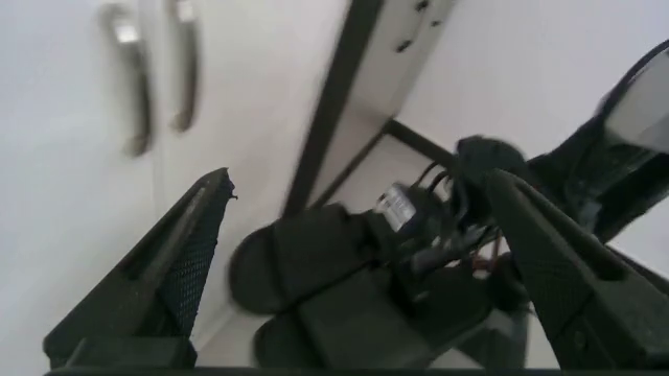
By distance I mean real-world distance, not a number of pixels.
The point at (529, 65) is how far from the point at (539, 113)?
Answer: About 5.7 inches.
Depth estimate for the point at (525, 107), please.
Answer: About 38.2 inches.
Report the depth value at the point at (579, 48).
Answer: About 32.9 inches.
Please tell me the depth of the point at (549, 123) as seen from the camera.
Answer: About 37.9 inches.
